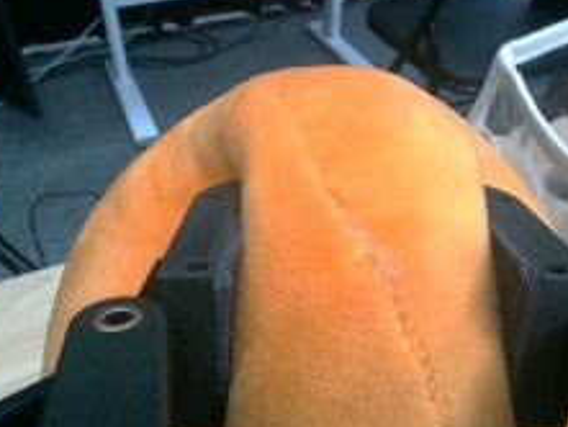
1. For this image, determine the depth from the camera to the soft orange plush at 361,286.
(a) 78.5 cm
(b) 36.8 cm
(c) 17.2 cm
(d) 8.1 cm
d
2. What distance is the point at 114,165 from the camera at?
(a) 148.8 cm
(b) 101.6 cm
a
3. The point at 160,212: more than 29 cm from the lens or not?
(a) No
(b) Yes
a
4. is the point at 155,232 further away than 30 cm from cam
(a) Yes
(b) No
b
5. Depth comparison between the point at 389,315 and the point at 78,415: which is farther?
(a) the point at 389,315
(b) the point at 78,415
a
